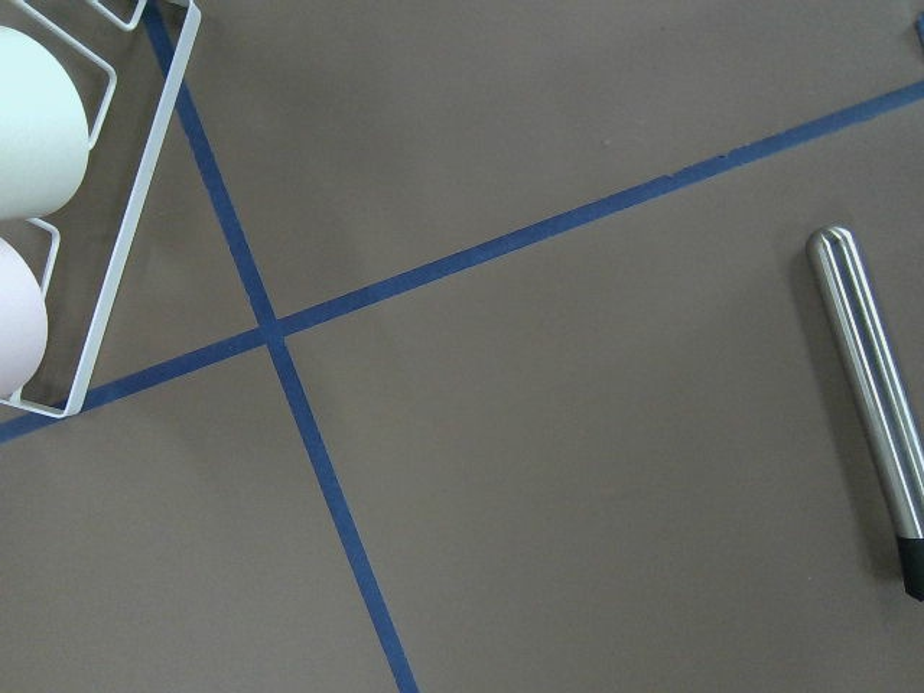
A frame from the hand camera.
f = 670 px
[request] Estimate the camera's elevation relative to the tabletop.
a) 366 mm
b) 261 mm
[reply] a) 366 mm
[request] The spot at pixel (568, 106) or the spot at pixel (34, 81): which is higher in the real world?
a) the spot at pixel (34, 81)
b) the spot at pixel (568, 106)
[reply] a) the spot at pixel (34, 81)
